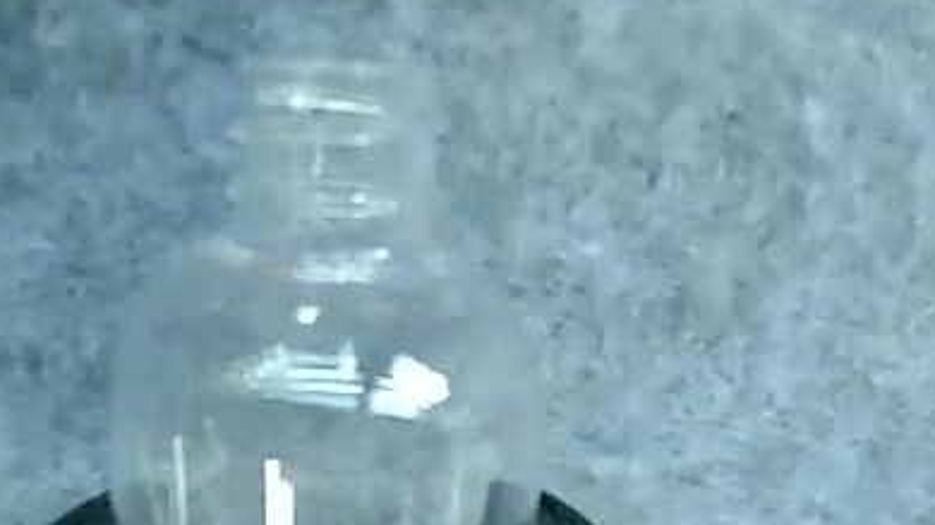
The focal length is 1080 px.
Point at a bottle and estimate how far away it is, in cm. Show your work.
Pixel: (327, 406)
Opposite edges: (111, 474), (508, 478)
Size in the image = √((508 - 111)² + (478 - 474)²) = 397 px
Real size ≈ 4.8 cm
Depth = focal length × real size / size in the image = 1080 × 4.8 / 397 = 13.1 cm
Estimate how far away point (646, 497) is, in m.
0.14
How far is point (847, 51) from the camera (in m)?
0.13
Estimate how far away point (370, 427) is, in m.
0.13
